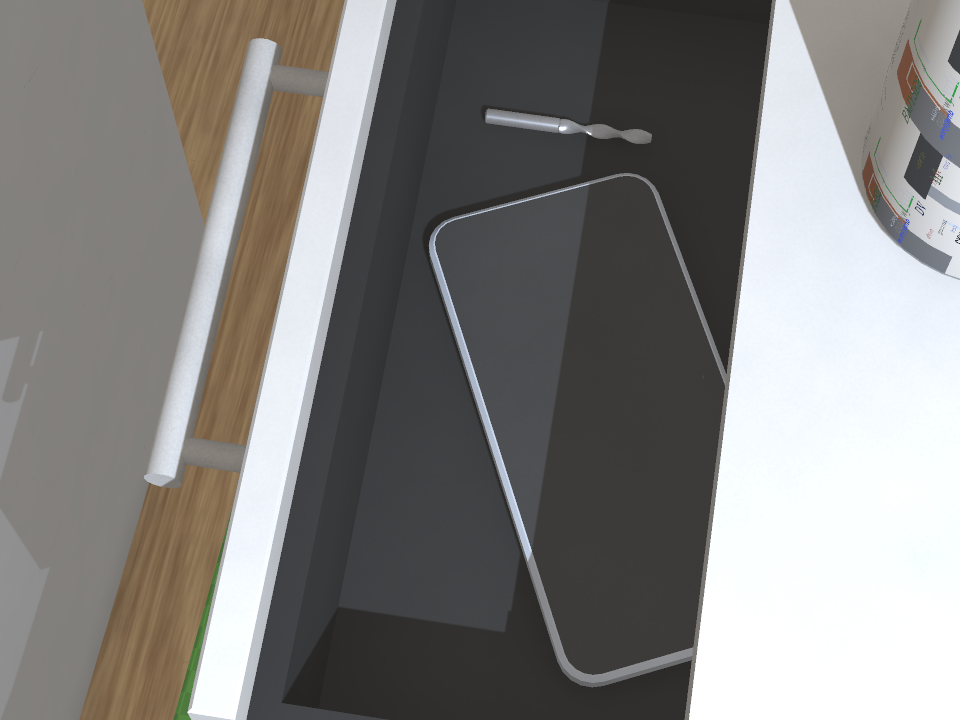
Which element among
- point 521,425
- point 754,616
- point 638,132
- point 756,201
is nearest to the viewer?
point 754,616

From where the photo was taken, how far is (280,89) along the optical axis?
0.631 metres

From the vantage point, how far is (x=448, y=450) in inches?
24.92

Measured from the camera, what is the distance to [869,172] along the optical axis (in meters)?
0.527

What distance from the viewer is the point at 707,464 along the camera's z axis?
2.040 ft

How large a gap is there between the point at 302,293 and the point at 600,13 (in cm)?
19.9

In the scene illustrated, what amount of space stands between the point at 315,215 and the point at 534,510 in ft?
0.391

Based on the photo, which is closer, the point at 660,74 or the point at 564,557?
the point at 564,557

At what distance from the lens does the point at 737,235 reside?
662 millimetres

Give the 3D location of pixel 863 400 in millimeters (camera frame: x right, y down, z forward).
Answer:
(96, 10, 514)

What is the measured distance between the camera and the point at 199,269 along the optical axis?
1.971 feet

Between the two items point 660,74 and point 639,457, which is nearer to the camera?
point 639,457

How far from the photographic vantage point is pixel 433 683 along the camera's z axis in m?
0.603

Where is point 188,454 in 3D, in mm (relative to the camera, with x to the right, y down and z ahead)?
(-82, 27, 579)

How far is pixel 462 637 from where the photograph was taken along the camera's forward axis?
60.9cm

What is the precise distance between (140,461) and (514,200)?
141.7 cm

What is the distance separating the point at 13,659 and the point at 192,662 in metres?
0.666
